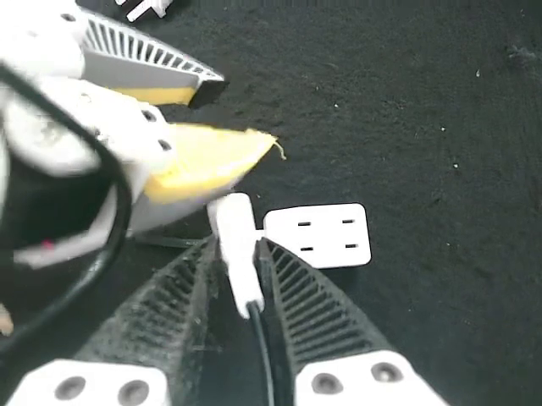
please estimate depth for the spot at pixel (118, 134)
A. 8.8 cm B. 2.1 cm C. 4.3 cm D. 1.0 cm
A
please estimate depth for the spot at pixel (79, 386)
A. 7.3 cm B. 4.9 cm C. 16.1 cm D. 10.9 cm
A
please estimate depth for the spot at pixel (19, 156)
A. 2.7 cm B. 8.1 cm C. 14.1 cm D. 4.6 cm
B
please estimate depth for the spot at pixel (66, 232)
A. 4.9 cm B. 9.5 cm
B
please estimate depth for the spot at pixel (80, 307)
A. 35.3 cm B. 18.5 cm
B
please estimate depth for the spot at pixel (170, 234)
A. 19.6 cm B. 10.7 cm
A
